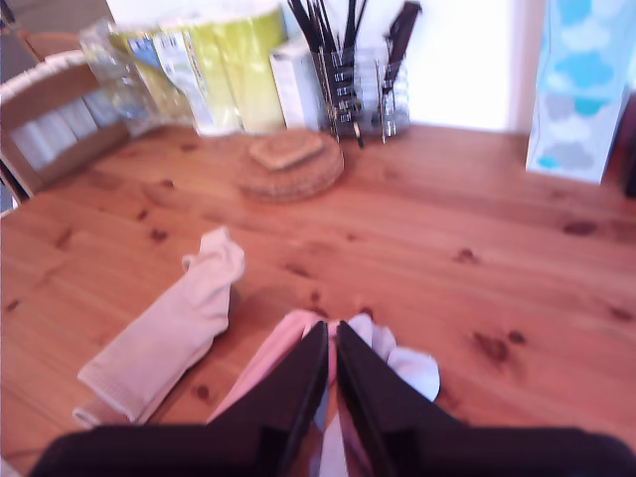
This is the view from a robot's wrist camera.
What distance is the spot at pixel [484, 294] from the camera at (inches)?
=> 19.1 inches
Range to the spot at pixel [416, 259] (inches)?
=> 21.4 inches
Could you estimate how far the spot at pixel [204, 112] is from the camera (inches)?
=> 34.9 inches
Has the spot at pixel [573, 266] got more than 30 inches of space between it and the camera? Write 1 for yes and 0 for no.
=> 0
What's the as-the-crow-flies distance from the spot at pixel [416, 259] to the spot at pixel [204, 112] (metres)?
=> 0.561 metres
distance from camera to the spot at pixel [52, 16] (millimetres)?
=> 1310 millimetres
